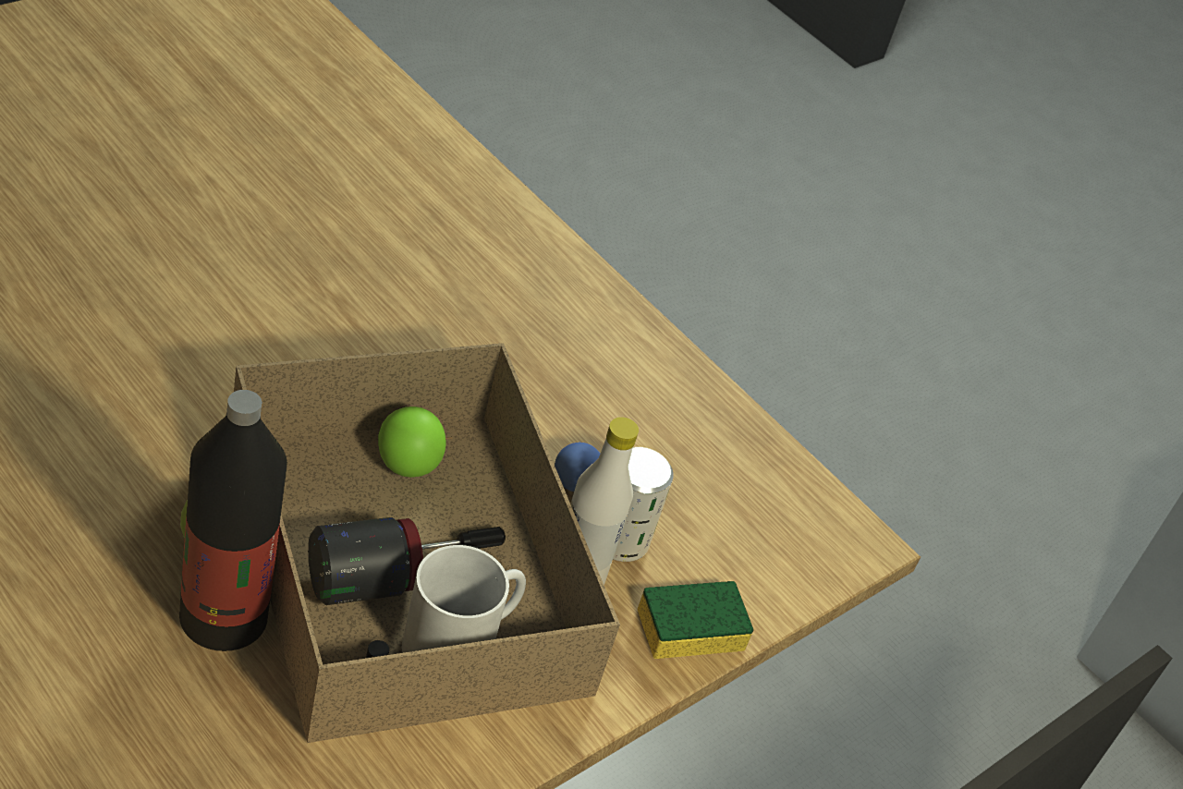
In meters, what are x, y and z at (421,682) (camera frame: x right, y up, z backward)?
(-0.162, -0.276, -1.714)

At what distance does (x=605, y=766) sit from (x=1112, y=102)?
8.106 ft

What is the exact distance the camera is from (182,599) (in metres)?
1.76

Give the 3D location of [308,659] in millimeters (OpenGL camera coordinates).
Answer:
(-267, -249, -1686)

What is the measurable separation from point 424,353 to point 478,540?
21.6 centimetres

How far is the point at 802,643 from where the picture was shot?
297.5 cm

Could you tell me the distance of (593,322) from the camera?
224.4 cm

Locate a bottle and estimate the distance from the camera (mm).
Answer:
(232, 528), 1653 mm

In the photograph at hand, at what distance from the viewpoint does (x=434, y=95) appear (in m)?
3.86

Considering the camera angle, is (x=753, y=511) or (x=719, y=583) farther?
(x=753, y=511)

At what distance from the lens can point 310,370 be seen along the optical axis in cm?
193.2

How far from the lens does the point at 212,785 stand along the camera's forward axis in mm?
1672

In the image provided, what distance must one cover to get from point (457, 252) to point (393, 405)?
33.7 cm

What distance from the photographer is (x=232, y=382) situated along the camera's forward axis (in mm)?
2045

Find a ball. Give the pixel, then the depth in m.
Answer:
(574, 463), 1.993 m

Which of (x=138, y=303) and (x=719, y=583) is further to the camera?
(x=138, y=303)

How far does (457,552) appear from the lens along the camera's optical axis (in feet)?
5.88

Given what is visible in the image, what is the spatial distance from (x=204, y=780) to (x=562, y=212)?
2.14 m

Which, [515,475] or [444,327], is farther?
[444,327]
